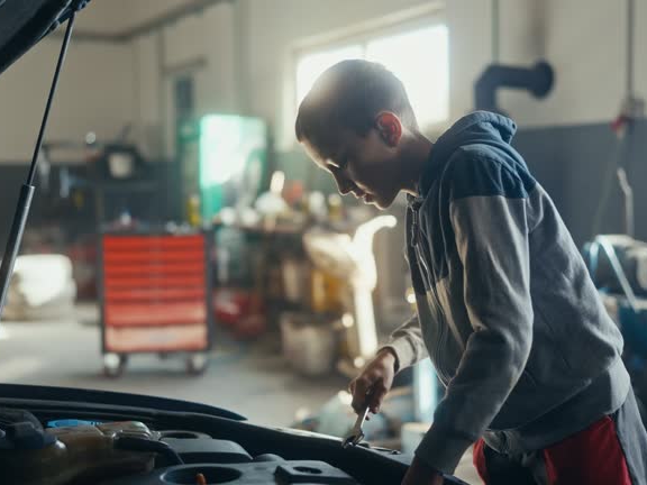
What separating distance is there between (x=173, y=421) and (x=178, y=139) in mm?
7533

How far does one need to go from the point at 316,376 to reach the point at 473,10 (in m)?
2.47

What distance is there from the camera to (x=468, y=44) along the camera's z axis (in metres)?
4.90

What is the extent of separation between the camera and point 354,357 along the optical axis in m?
4.63

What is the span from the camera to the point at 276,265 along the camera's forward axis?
20.3 feet

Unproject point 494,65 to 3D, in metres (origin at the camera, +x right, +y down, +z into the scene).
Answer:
(0.94, -0.97, 4.26)

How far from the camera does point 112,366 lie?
4.96m

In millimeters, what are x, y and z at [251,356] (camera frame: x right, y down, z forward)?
(-498, 784, 5375)

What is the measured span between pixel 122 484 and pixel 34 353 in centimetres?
492

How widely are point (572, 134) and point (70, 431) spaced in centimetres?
387

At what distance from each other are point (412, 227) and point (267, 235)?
5120mm

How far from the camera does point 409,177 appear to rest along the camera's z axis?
1.18 meters

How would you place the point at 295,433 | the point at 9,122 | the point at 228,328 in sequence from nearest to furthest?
the point at 295,433 → the point at 228,328 → the point at 9,122

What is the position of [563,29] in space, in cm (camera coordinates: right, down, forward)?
(133, -118, 433)

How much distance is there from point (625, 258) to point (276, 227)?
2.84 m

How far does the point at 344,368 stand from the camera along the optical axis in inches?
183

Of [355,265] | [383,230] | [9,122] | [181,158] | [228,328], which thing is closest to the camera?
[355,265]

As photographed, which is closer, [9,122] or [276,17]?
[276,17]

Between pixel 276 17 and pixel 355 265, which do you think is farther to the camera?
pixel 276 17

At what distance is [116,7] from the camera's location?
1014 cm

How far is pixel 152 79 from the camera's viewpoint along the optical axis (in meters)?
9.75

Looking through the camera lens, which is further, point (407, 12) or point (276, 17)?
point (276, 17)

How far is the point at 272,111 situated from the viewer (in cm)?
718
